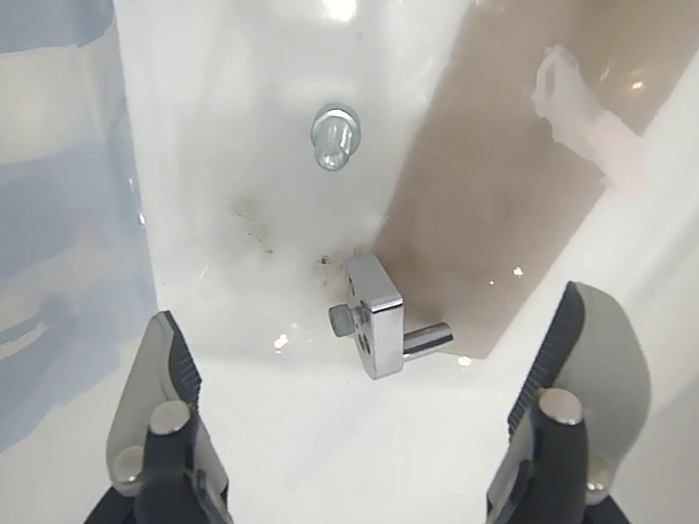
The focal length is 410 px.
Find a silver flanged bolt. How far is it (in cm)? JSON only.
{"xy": [333, 135], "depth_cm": 10.9}
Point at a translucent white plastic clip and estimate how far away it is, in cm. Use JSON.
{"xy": [585, 123], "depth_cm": 10.9}
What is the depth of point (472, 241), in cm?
13.4
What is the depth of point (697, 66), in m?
0.100
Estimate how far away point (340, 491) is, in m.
0.258
